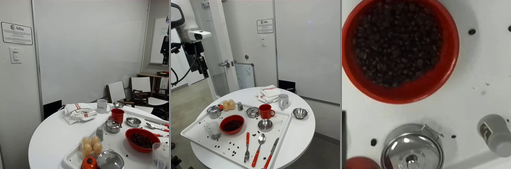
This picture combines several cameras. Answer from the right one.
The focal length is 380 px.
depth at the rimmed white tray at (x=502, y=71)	60.0 centimeters.
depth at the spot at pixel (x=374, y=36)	54.4 centimeters.
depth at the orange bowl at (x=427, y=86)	54.8 centimeters.
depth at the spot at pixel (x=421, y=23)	54.1 centimeters.
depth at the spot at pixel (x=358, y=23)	52.5 centimeters.
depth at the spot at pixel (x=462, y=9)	56.2 centimeters.
